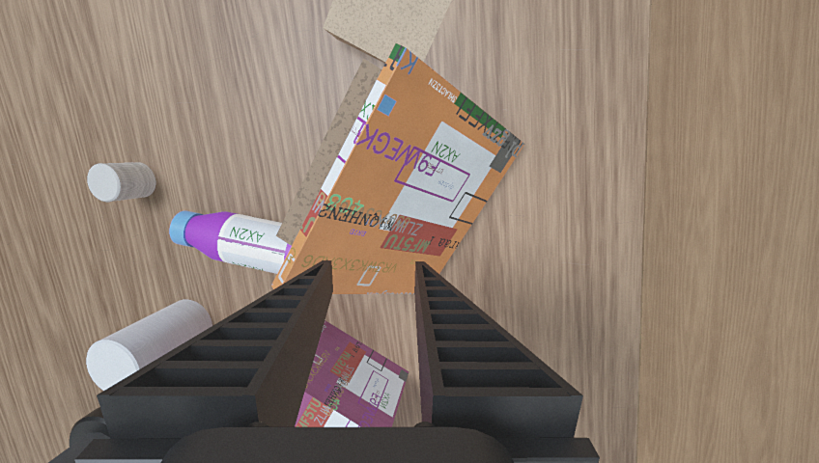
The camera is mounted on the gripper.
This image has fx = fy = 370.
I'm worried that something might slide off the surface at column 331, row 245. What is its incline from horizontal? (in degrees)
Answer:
56°
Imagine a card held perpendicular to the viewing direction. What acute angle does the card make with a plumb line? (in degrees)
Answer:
74°
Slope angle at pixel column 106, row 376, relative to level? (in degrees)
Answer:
0°
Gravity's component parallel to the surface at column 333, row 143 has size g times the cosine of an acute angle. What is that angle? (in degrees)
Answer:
90°
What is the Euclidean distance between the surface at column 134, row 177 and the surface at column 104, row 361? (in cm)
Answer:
15.2 cm
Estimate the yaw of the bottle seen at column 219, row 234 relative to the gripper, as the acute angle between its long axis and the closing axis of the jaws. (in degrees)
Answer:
8°
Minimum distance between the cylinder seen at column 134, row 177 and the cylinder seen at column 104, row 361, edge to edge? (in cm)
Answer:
10.4 cm
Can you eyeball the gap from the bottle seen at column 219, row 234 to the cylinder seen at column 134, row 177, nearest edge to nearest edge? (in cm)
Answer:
4.7 cm
